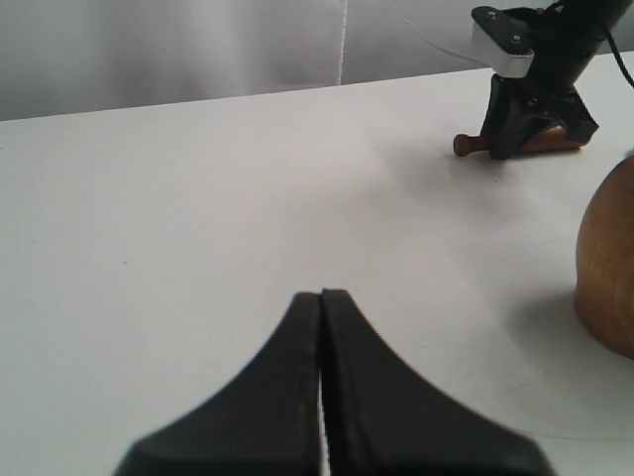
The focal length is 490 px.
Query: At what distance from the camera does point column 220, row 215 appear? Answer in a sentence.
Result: The image puts point column 220, row 215 at a depth of 18.4 inches.
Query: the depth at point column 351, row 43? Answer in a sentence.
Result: From the lens, point column 351, row 43 is about 27.1 inches away.
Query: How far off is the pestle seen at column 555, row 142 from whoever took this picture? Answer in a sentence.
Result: Seen from the camera, the pestle seen at column 555, row 142 lies at a depth of 19.1 inches.
